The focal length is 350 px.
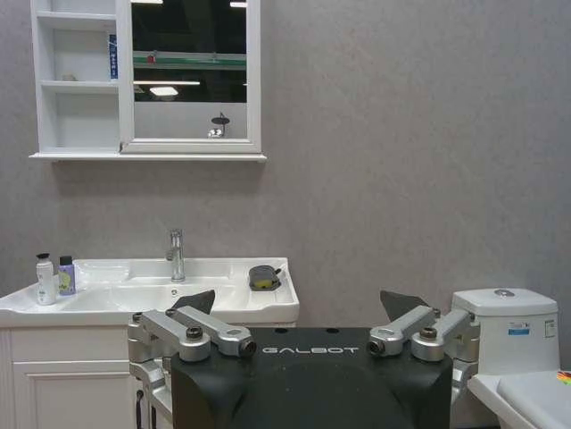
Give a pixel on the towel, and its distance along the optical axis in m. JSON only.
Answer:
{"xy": [263, 277], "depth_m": 1.175}

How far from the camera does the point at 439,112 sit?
1364 millimetres

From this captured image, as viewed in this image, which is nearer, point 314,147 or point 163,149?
point 163,149

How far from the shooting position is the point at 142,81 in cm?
119.7

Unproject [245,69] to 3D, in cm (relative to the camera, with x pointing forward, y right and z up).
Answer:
(121.7, -12.2, 51.9)

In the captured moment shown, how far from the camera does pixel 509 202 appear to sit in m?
1.413

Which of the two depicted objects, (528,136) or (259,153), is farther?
(528,136)

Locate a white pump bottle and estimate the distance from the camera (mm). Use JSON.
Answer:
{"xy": [45, 279], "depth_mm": 981}

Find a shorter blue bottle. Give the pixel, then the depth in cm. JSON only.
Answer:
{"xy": [67, 275], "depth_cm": 109.0}

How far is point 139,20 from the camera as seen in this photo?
1171 millimetres

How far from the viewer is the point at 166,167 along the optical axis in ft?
4.305

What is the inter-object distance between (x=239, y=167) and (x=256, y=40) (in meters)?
0.447

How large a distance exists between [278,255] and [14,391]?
0.883 m

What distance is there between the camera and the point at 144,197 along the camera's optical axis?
4.317ft

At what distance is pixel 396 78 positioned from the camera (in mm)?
1342

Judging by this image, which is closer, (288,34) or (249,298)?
(249,298)

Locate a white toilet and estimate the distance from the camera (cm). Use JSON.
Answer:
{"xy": [501, 332], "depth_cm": 126.2}

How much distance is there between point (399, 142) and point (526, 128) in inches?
21.04

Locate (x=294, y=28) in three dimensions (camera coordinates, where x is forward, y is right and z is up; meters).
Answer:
(1.299, 0.054, 0.710)

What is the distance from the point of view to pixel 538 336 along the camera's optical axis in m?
1.272

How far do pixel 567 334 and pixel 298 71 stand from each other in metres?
1.586
